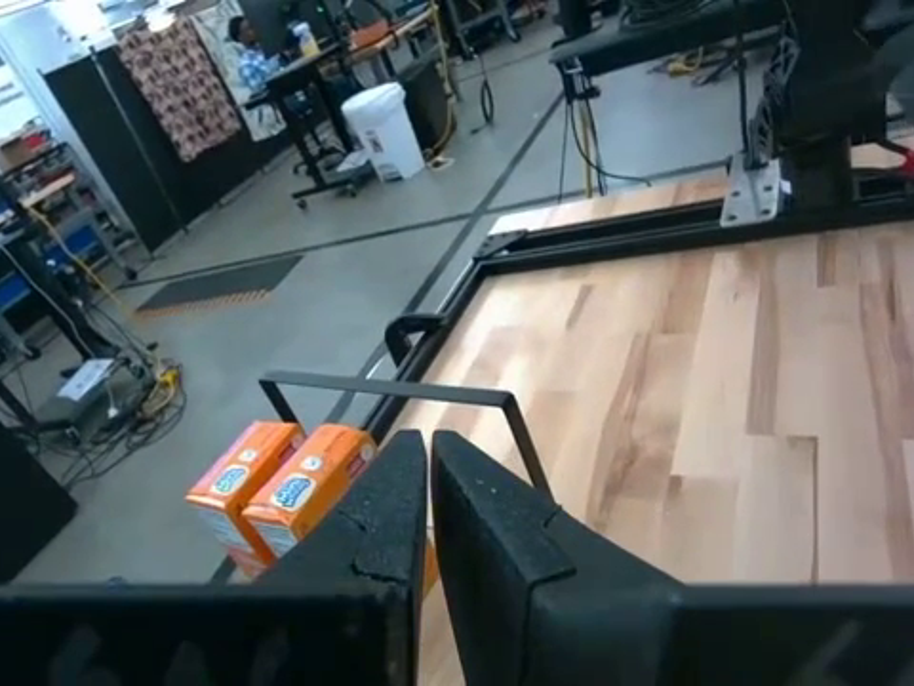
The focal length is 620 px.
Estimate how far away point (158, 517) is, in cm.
224.8
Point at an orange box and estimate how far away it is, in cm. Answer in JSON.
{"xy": [303, 488], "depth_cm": 33.2}
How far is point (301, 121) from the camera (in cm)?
473.4
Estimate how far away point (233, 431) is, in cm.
253.1
